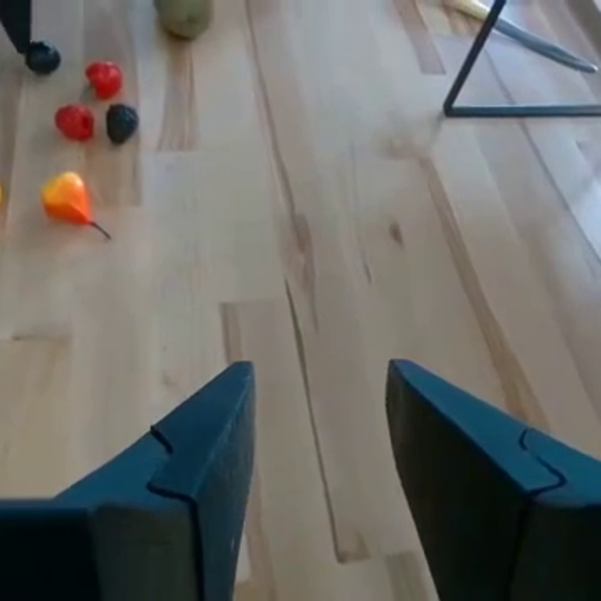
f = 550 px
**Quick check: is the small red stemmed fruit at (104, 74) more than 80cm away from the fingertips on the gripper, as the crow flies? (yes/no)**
No

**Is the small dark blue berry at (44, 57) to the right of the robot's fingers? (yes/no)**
No

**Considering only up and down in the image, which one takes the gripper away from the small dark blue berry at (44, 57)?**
down

